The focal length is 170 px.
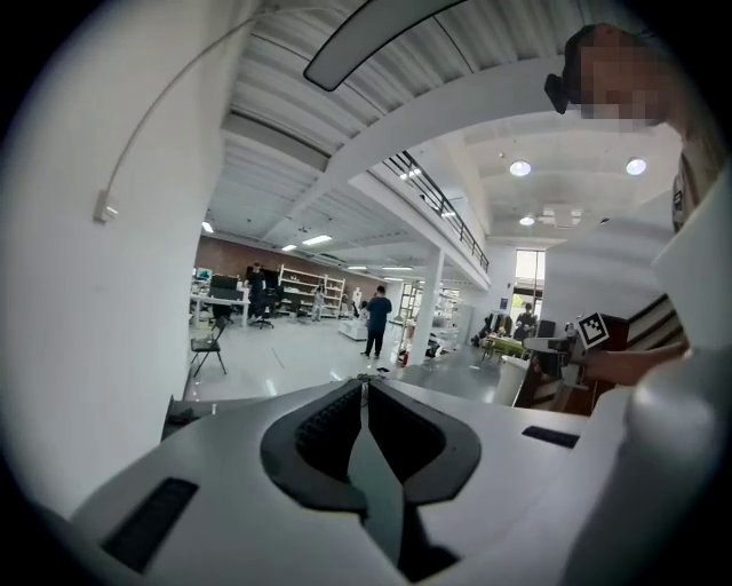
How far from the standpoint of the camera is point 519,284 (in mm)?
5776

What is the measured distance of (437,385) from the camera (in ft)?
8.12

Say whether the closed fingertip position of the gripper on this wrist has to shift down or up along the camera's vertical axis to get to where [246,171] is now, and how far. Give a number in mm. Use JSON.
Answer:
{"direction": "up", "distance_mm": 1852}

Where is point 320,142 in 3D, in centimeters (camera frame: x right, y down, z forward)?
(-46.2, -156.5, 141.2)

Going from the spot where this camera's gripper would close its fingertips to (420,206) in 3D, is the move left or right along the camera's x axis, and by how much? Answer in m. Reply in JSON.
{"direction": "right", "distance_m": 0.845}

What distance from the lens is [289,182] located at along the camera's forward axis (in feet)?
7.32

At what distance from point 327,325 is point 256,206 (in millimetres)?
4781

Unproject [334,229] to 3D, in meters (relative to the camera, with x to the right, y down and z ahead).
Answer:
(-0.759, -1.583, 4.021)

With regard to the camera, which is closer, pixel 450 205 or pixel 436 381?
pixel 436 381

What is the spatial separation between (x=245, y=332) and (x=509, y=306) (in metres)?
9.16

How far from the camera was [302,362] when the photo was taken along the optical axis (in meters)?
3.10

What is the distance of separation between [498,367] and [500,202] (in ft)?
20.32

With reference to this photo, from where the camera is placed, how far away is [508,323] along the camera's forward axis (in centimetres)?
536.3

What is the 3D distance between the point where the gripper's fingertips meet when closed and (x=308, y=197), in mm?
2806

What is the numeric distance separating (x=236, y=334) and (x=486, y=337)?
813.3cm

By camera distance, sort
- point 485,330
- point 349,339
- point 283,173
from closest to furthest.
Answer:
point 283,173
point 349,339
point 485,330

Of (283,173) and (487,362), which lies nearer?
(283,173)

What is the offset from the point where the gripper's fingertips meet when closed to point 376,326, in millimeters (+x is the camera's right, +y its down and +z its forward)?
(247, 694, 3838)

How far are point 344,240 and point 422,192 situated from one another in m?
2.47

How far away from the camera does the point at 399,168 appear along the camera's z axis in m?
2.47

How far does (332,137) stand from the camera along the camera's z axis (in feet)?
4.42

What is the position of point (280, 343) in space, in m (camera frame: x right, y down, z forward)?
(-2.007, 1.170, 3.772)

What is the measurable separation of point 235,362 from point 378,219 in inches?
143.25

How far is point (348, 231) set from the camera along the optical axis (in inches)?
159.66

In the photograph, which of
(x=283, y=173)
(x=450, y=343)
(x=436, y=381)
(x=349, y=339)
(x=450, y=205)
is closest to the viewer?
(x=283, y=173)

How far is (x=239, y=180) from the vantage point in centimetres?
211.3

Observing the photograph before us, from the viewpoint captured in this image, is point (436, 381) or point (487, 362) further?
point (487, 362)
